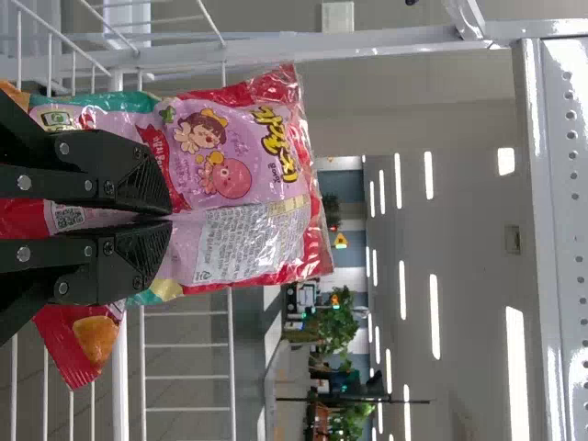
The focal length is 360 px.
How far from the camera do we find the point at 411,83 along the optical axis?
4.217 feet

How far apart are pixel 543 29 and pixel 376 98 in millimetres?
1056

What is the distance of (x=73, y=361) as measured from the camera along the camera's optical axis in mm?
195

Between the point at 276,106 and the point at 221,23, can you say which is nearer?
the point at 276,106

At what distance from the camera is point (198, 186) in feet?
0.70

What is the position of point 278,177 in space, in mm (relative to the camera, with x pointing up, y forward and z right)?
(25, 234, -9)

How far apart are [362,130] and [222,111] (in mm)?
1413

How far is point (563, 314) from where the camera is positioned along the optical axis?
27.5cm

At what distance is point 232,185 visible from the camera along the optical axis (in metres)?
0.22

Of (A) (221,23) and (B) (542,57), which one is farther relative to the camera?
(A) (221,23)

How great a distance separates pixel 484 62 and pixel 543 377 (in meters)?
1.28

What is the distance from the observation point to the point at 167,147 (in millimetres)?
210

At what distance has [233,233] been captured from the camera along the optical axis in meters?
0.22

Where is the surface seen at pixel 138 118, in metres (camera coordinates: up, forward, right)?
(0.058, 0.211, -0.091)

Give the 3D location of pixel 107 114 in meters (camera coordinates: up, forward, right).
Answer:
(0.058, 0.203, -0.105)

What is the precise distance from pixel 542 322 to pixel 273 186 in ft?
0.77

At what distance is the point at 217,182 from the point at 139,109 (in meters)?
0.06

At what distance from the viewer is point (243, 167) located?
22.3cm

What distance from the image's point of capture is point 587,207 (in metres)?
0.28

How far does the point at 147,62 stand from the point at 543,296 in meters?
0.38

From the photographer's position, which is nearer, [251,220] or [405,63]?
[251,220]
